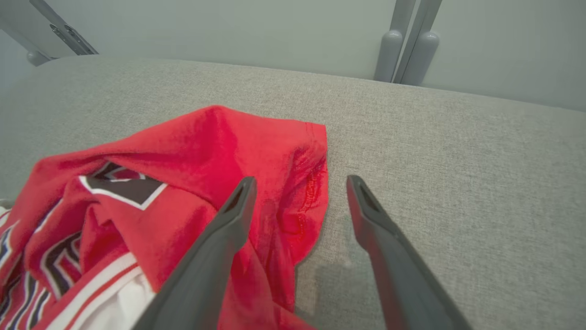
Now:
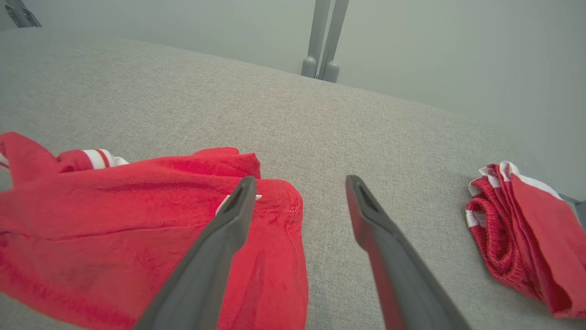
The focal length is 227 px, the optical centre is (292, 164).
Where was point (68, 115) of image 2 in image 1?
hidden
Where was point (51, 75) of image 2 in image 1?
[60, 145]
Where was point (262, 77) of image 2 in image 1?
[343, 113]
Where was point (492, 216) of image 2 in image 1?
out of view
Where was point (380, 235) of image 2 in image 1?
on the gripper
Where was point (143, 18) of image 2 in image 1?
[179, 16]
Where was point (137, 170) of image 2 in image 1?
moved
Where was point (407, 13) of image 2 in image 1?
out of view
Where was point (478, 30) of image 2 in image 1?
out of view
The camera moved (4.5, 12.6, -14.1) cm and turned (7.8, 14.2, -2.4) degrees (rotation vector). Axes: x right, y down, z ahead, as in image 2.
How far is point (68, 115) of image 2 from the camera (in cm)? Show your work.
Match in image 1: hidden, so can't triangulate
Depth by eye ~ 27.2 cm
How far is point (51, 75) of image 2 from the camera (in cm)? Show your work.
Match in image 1: (60, 145)
Lens distortion: too large to triangulate
Depth by eye ~ 31.3 cm
